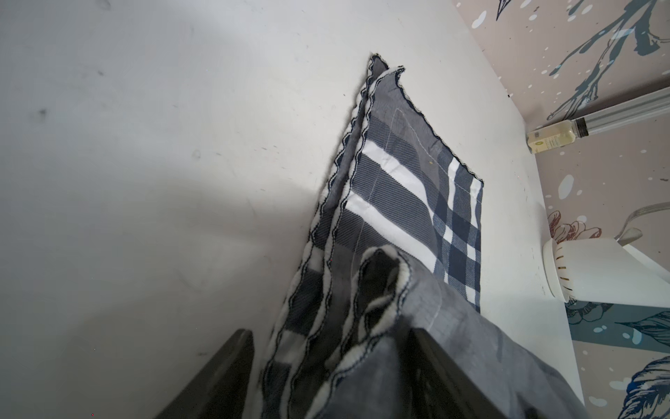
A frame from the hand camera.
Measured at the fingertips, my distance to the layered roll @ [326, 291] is 2.9 cm.
